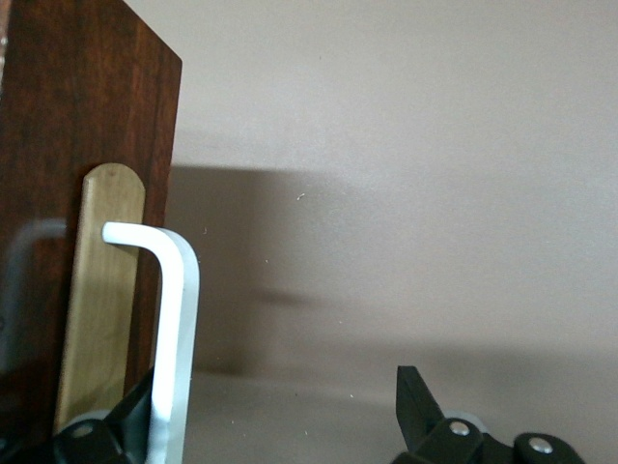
What is the distance between the camera and the point at 316,43 in millimeters? Digits only.
=> 289
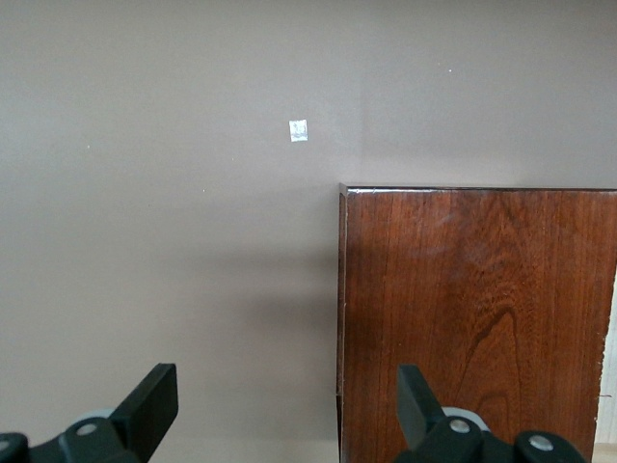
What is the distance between the camera and the point at 201,247 in millimeters? Digits only.
=> 570
